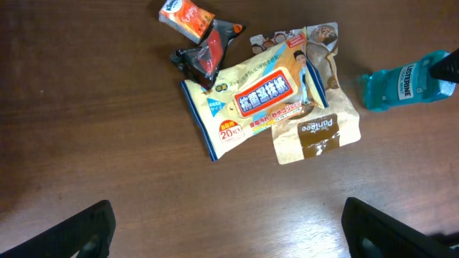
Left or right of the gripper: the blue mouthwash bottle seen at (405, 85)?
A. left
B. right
B

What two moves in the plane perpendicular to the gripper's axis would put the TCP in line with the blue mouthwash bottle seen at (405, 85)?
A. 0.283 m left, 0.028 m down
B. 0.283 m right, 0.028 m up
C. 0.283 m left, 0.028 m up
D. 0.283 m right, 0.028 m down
D

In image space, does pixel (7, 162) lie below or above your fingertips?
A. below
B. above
B

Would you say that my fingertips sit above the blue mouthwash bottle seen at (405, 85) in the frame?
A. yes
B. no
B

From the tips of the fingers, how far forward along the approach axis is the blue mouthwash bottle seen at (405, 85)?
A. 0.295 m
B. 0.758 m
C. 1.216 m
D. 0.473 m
A

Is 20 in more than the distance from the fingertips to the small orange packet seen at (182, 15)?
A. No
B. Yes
B

